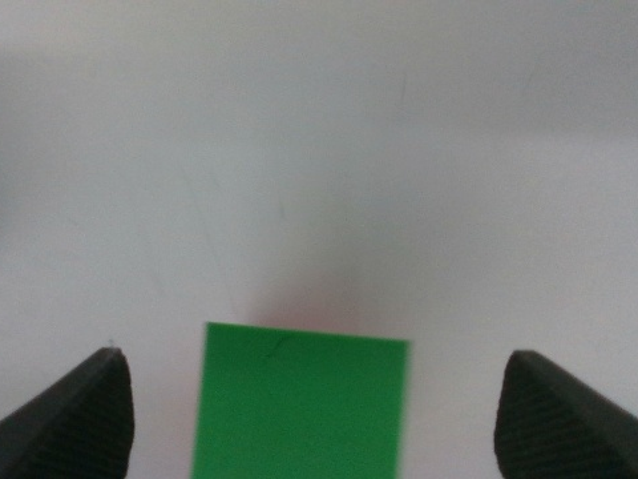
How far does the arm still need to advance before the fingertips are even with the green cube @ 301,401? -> It's 0.008 m.
